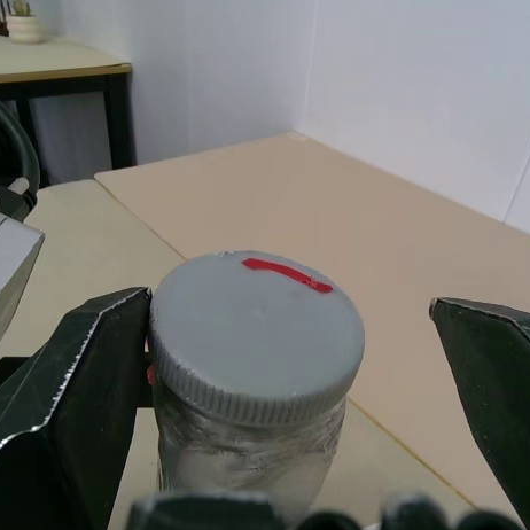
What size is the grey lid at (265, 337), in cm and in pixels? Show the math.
Real size ≈ 4.0 cm
Edges: (153, 337), (363, 337)
Apparent size = 363 - 153 = 210 px
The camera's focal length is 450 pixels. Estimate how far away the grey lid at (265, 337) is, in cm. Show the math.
Distance = focal length × real size / apparent size = 450 × 4.0 / 210 = 8.6 cm
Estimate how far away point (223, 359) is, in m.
0.079
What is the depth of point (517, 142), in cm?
58.0
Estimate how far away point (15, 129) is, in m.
0.166
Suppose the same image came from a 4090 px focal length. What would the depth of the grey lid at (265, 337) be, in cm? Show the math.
Distance = focal length × real size / apparent size = 4090 × 4.0 / 210 = 77.9 cm
